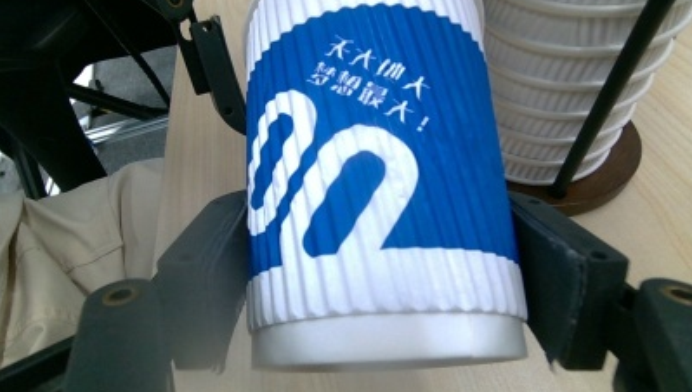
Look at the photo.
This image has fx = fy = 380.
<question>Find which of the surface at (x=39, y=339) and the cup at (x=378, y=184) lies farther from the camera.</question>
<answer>surface at (x=39, y=339)</answer>
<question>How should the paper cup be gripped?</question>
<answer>Gently, so it isn't crushed.</answer>
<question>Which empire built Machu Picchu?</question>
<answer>The Inca Empire</answer>
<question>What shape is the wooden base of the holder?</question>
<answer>The wooden base looks round.</answer>
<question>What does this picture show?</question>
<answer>A robot gripper holds a blue and white ribbed paper cup over a light wooden table, with a stack of white cups in a holder behind it and a person's beige clothing at the left.</answer>
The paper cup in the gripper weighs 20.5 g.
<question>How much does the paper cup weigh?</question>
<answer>The paper cup weighs 20.5 g.</answer>
